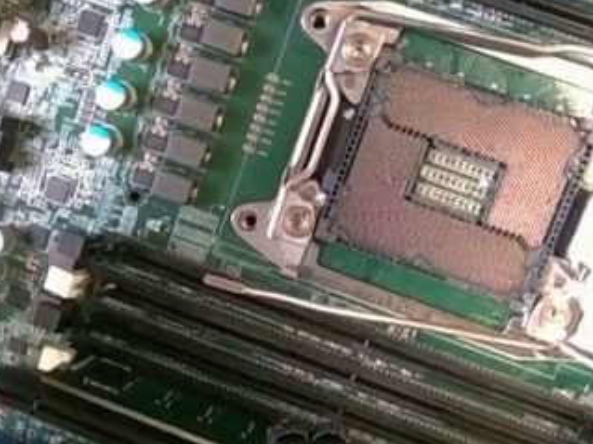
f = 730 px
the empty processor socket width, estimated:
5.9 cm
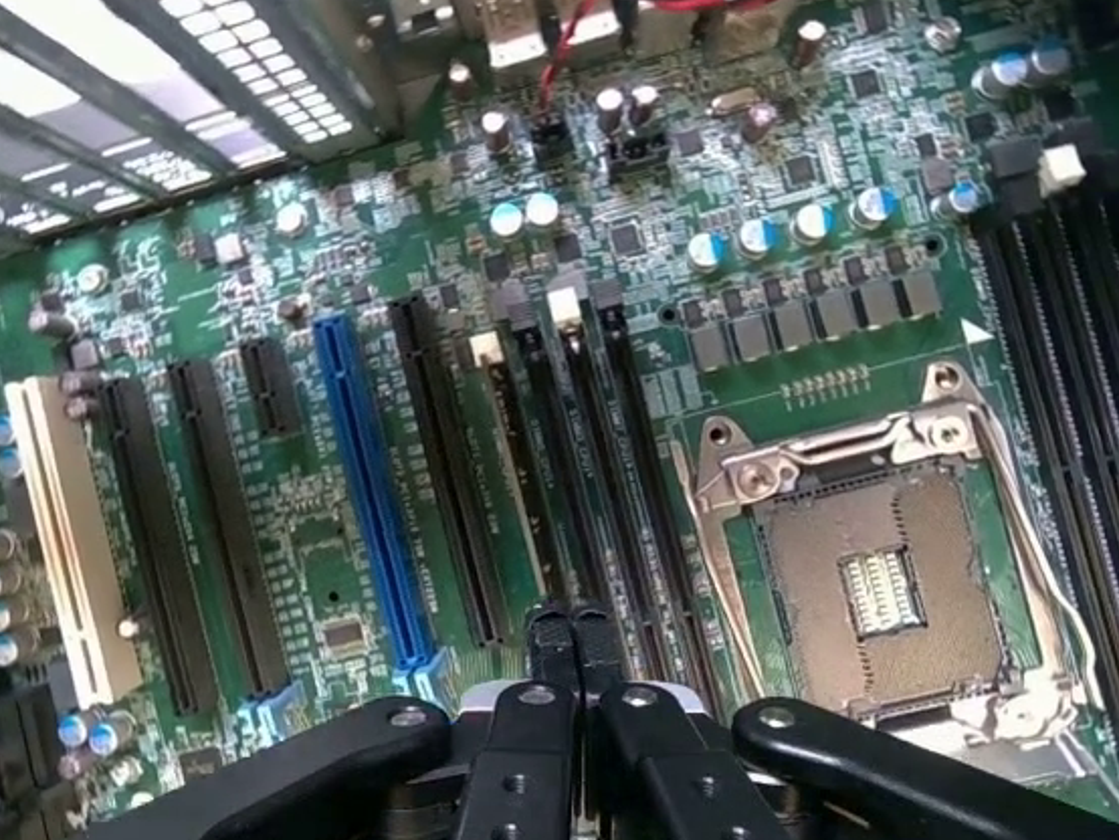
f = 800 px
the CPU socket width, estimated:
4.8 cm
